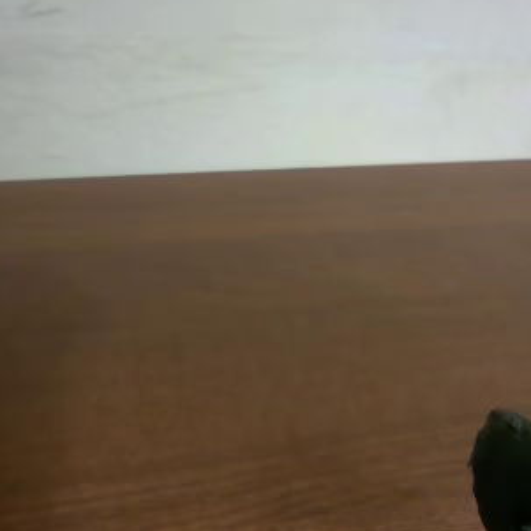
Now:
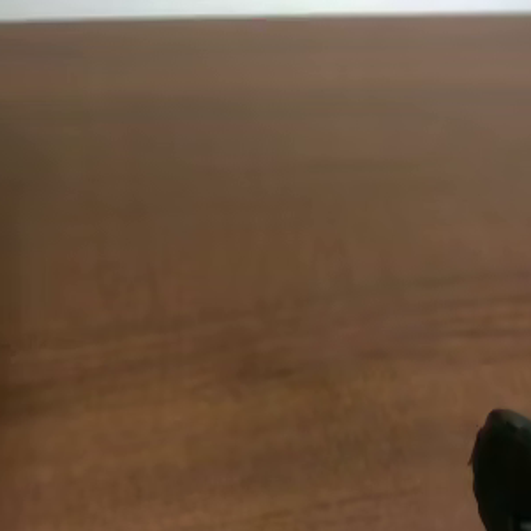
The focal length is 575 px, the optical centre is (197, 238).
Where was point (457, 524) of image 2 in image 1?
out of view
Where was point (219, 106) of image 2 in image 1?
[250, 251]
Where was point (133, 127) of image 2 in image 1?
[171, 272]
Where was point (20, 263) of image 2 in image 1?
[66, 400]
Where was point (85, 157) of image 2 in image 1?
[127, 300]
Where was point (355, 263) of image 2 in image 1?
[385, 400]
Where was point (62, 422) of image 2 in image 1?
out of view
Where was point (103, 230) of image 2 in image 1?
[143, 368]
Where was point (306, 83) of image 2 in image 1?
[330, 229]
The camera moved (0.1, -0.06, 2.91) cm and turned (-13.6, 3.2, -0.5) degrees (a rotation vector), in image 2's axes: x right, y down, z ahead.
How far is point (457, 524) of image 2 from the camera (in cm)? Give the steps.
In image 1: out of view, so can't triangulate
Estimated depth ~ 22.8 cm
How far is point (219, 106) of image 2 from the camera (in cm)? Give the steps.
In image 1: (250, 251)
Lens distortion: small
Corrected for the turn = (250, 251) rotated by (13.6, -3.2, 0.5) degrees = (219, 113)
Disparity in y = 113 - 106 = 7 px, too small to triangulate
Estimated depth ~ 45.5 cm
